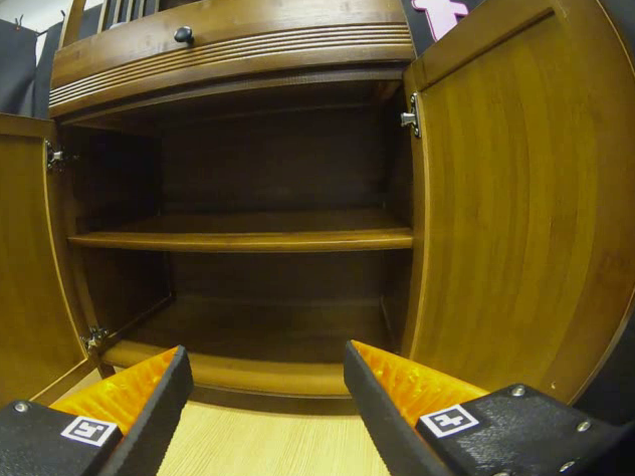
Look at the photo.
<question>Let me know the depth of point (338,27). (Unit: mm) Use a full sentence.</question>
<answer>Along the camera's viewing axis, point (338,27) is 321 mm out.</answer>
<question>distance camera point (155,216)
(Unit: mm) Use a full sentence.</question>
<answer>Measured from the camera, point (155,216) is 690 mm away.</answer>
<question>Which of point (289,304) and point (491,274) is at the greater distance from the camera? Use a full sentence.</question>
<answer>Seen from the camera, of point (289,304) and point (491,274) the further one is point (289,304).</answer>
